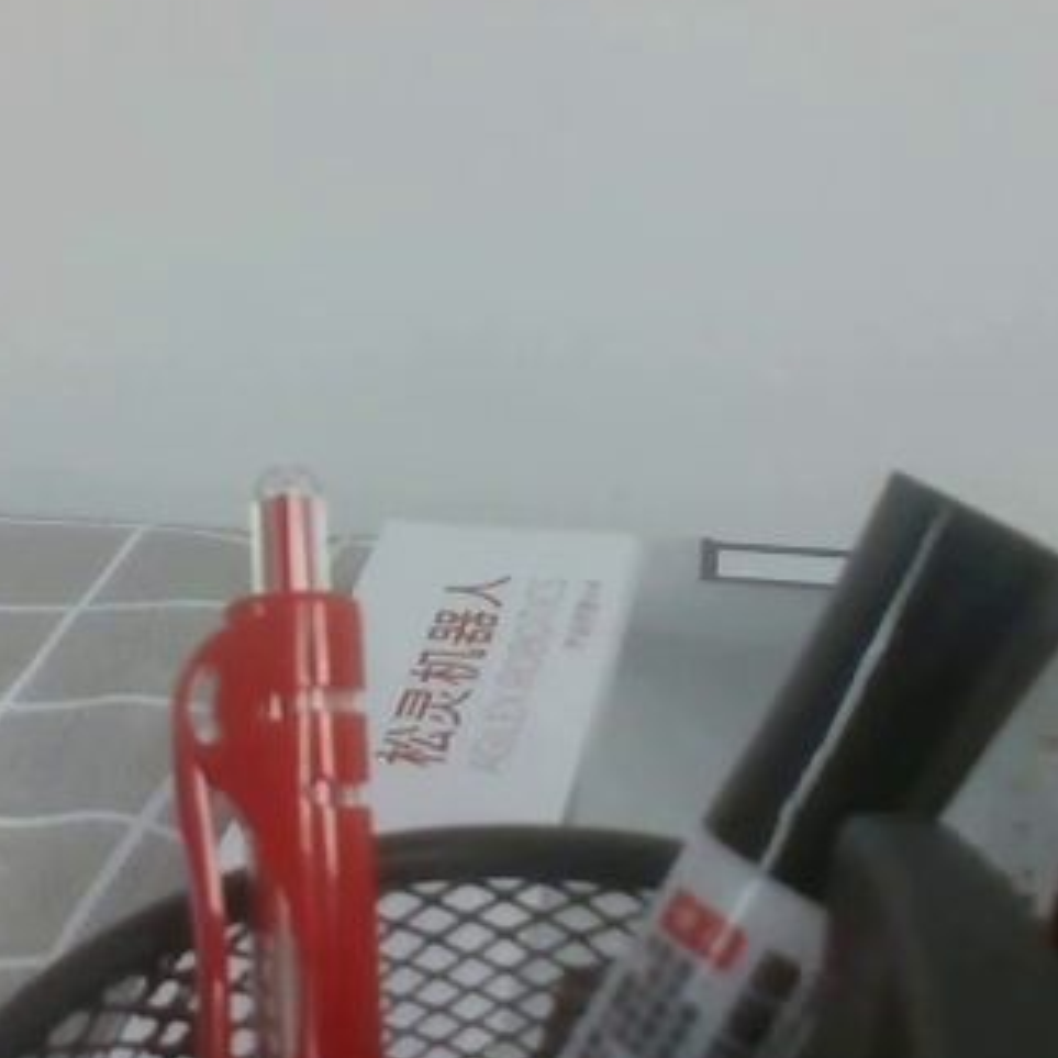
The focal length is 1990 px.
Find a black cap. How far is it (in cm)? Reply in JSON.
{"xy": [950, 611], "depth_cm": 14.2}
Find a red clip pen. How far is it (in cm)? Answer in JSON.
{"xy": [285, 753], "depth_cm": 16.4}
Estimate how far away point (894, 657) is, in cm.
14.4
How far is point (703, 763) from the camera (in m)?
0.327
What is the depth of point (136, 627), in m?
0.429
